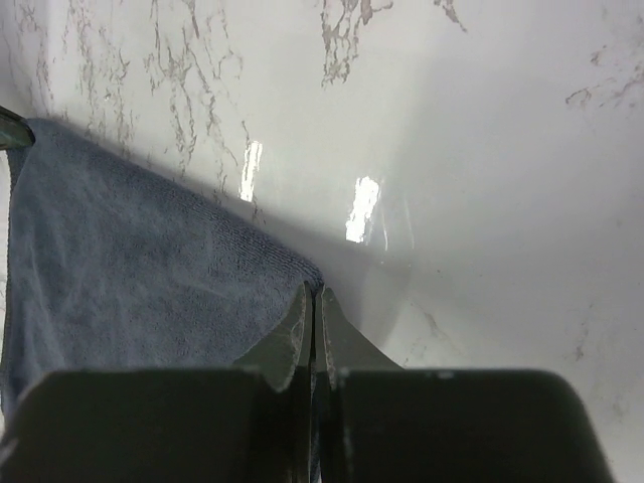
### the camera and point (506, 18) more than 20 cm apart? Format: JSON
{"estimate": false}

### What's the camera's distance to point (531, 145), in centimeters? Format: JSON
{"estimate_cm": 12.8}

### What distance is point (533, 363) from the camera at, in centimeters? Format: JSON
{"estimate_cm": 13.9}

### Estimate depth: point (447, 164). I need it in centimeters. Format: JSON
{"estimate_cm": 14.3}

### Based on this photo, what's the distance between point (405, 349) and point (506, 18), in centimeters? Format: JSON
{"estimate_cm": 12.5}

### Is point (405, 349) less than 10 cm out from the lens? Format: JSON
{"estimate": false}

